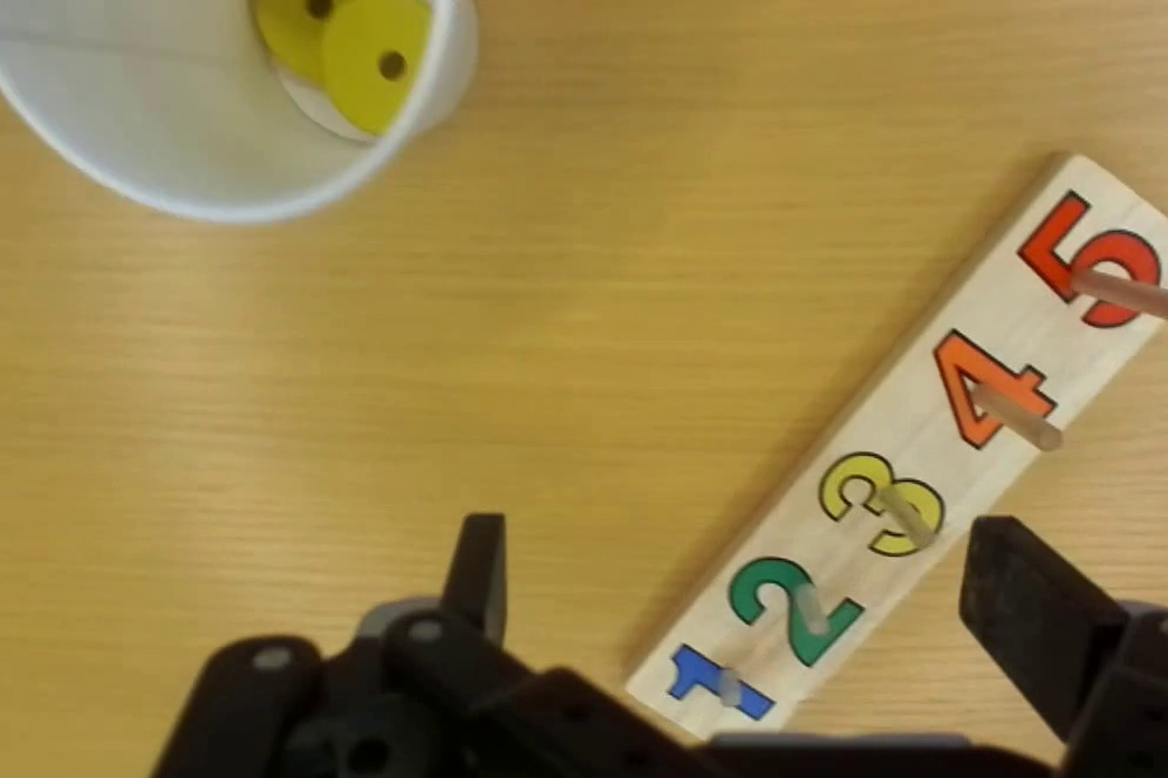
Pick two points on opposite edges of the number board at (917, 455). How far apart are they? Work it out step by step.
Physical size: about 21.4 cm
Edges: (676, 722), (1146, 204)
Apparent size = sqrt((1146 - 676)^2 + (722 - 204)^2) = 699 px
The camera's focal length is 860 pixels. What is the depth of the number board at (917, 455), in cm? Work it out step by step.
Distance = focal length * physical size / apparent size = 860 * 21.4 / 699 = 26.3 cm
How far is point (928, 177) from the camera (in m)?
0.250
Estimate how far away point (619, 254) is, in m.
0.263
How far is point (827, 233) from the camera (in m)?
0.257
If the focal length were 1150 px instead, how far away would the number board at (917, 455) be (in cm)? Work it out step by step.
Distance = focal length * physical size / apparent size = 1150 * 21.4 / 699 = 35.2 cm
